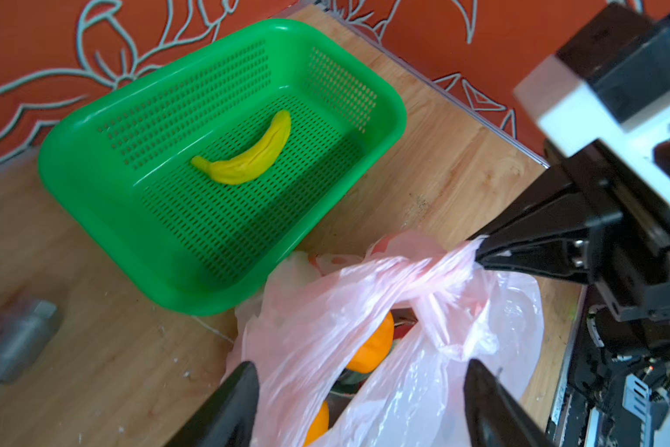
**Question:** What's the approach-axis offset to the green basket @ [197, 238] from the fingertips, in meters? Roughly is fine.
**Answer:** approx. 0.25 meters

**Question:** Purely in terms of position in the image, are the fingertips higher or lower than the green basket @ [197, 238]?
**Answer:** lower

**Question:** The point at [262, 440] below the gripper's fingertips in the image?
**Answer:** yes

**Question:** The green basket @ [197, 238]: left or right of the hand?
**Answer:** left

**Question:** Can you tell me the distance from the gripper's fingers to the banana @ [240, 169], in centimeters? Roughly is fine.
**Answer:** approx. 36 centimeters

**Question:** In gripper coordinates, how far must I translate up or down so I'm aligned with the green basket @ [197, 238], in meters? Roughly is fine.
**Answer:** down by 0.11 meters

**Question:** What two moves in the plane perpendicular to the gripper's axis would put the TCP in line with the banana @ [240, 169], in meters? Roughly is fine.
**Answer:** left by 0.16 meters, then down by 0.05 meters

